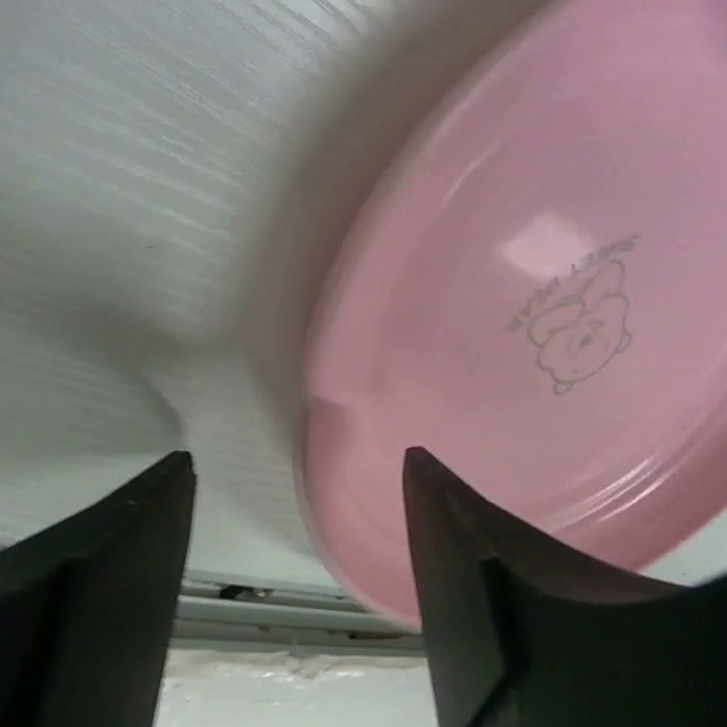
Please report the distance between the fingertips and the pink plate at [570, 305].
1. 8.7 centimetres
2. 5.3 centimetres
1
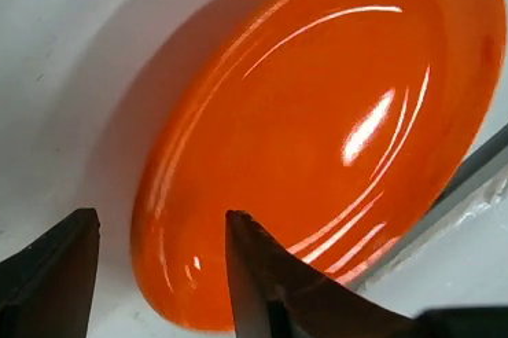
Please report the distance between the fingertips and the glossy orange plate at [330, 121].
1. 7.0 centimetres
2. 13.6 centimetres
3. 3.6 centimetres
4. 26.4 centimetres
1
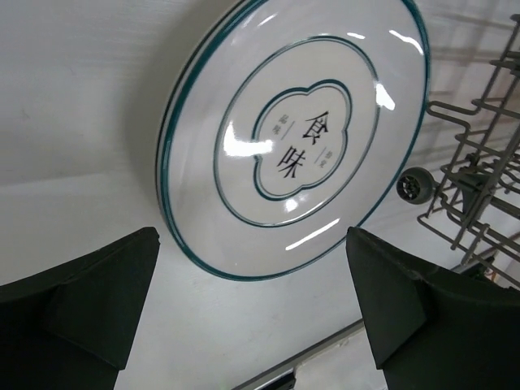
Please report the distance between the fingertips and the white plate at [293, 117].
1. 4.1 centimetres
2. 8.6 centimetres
2
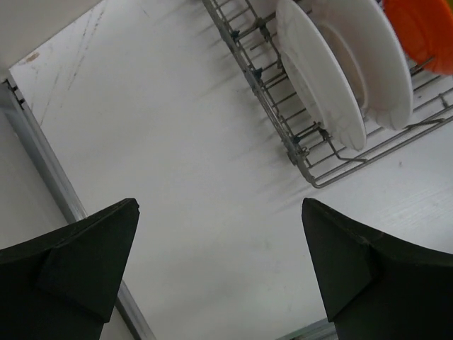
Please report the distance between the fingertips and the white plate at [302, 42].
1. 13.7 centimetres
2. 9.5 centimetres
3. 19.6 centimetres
3
